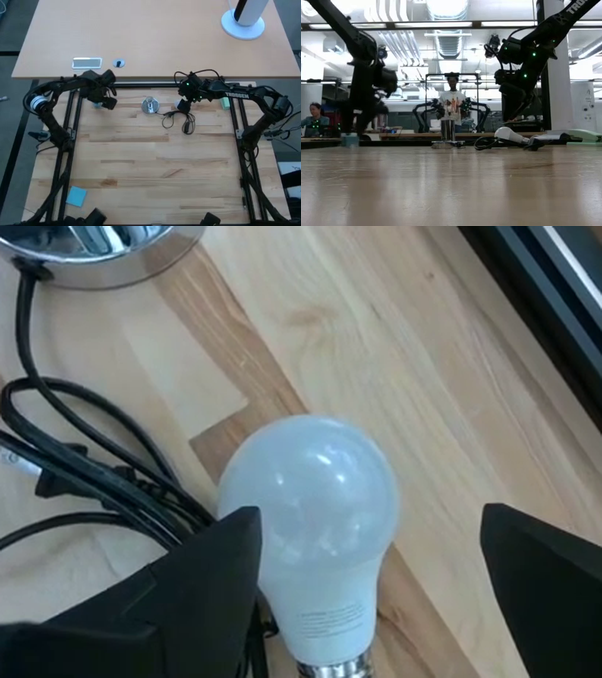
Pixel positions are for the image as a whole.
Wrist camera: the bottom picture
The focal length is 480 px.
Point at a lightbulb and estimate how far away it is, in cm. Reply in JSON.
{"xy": [312, 517], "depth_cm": 13.4}
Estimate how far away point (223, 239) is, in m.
0.20
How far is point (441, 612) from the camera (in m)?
0.18
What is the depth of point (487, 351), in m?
0.20
